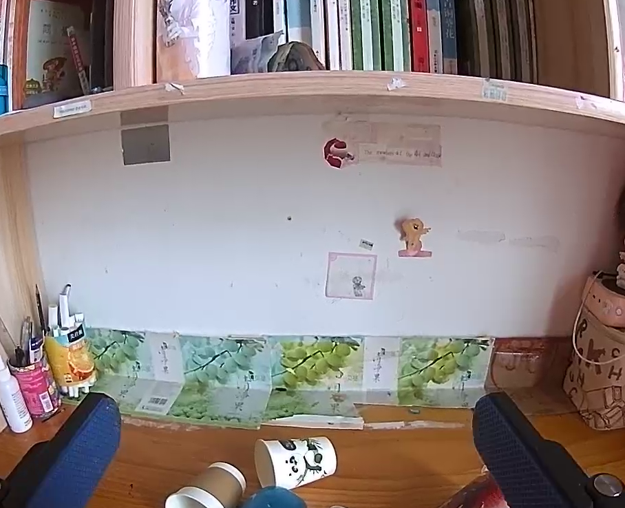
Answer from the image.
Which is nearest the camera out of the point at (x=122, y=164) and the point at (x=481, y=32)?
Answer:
the point at (x=481, y=32)
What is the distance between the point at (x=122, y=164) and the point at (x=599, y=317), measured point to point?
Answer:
0.777 m
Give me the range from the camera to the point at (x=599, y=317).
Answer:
0.533 m
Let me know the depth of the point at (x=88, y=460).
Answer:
0.084 m
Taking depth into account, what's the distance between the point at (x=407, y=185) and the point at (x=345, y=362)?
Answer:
0.297 m
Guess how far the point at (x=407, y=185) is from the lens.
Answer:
0.591 m
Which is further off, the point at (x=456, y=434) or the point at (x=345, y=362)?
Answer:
the point at (x=345, y=362)
